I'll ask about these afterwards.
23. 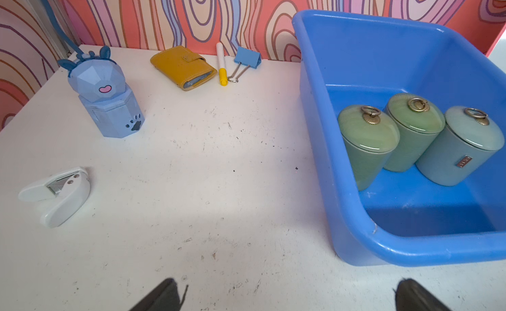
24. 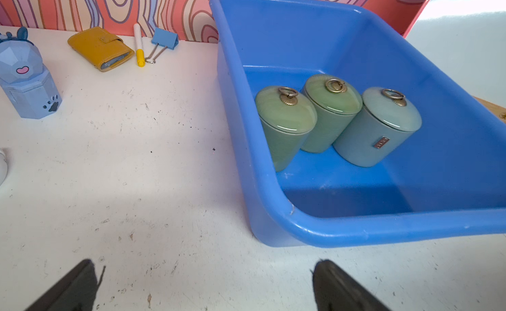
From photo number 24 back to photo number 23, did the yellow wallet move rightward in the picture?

Yes

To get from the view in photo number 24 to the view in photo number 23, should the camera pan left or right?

Left

